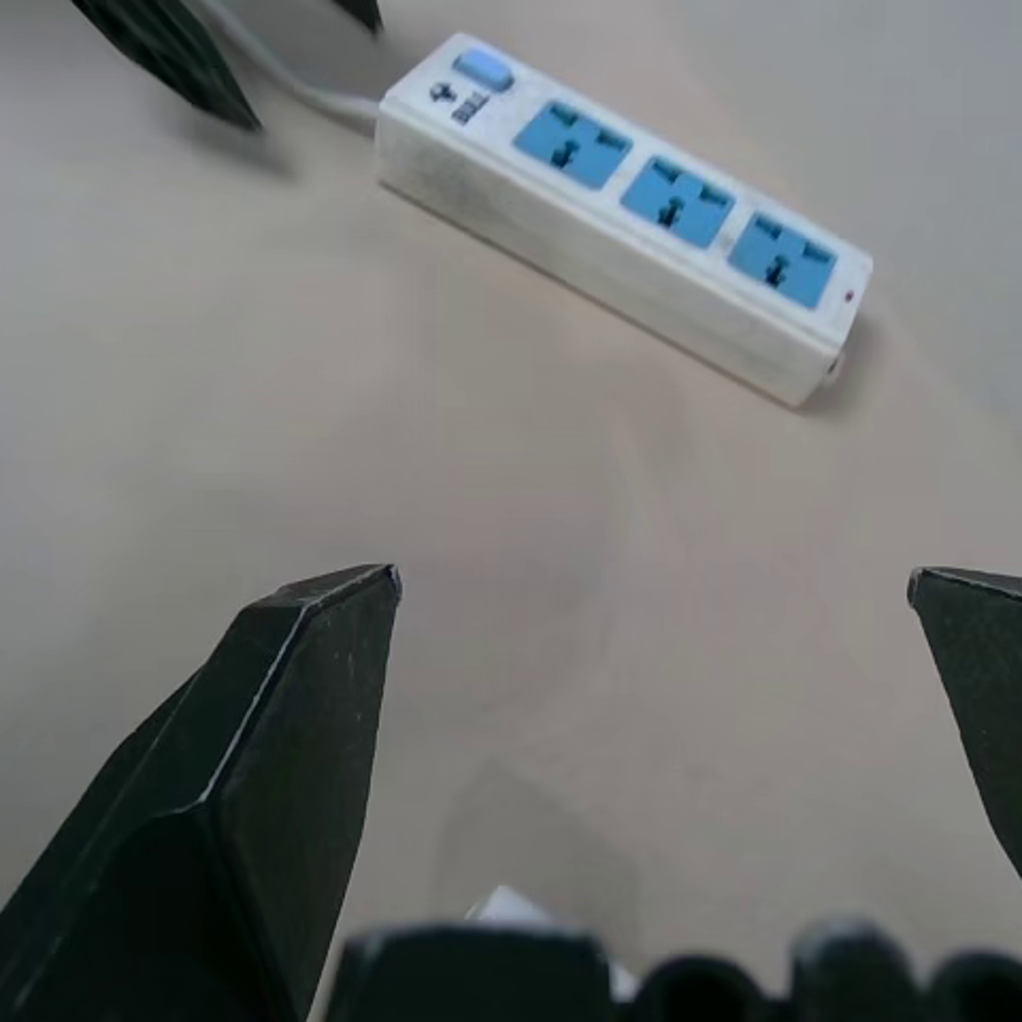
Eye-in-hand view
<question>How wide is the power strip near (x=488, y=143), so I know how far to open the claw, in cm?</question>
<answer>About 6.2 cm.</answer>
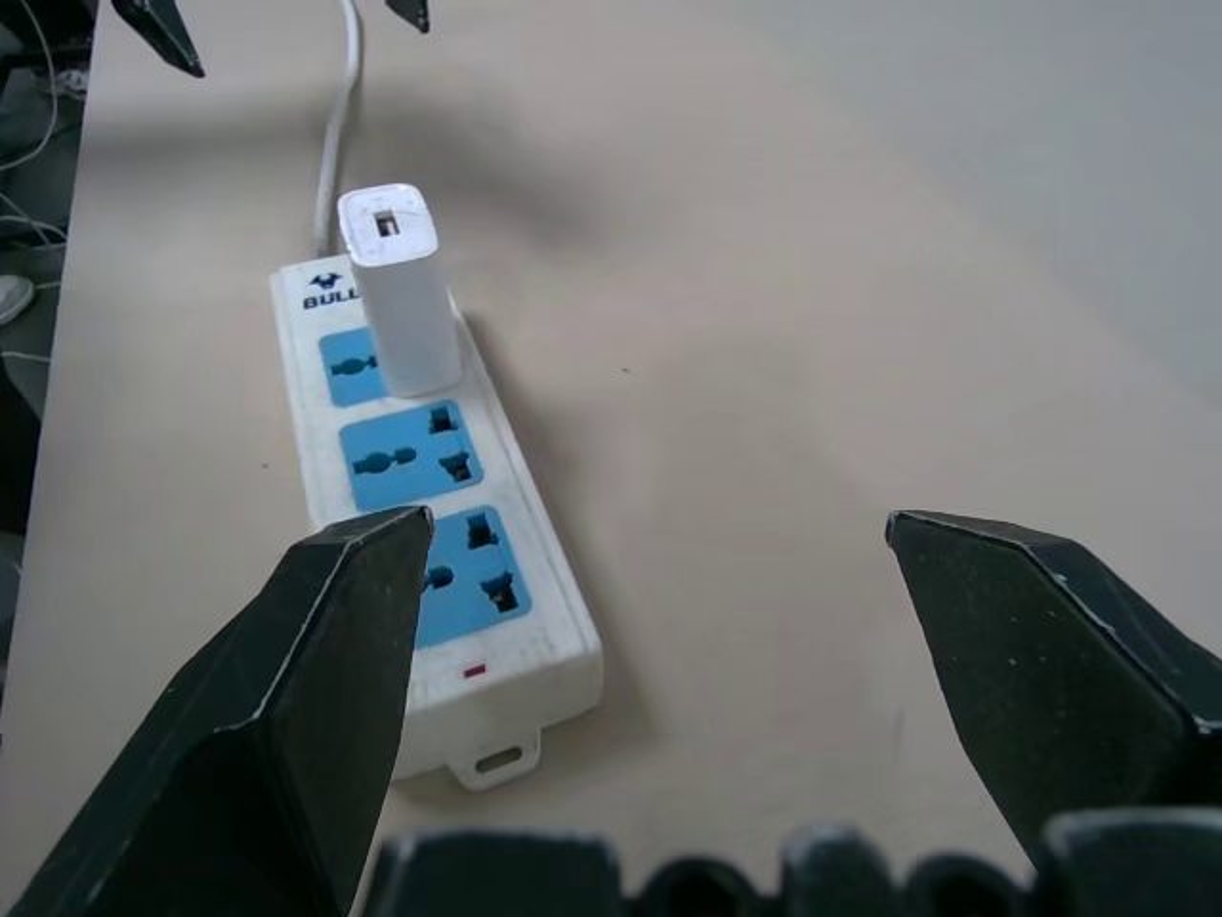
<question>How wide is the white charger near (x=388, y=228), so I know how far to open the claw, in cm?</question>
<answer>About 2.0 cm.</answer>
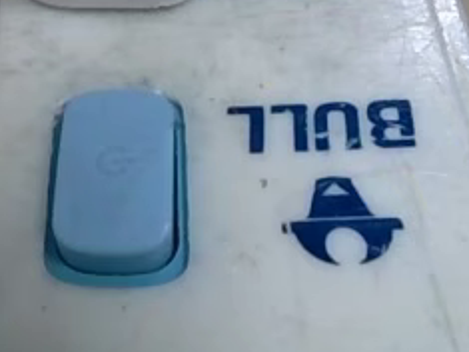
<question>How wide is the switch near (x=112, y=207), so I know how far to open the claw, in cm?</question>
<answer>About 1.1 cm.</answer>
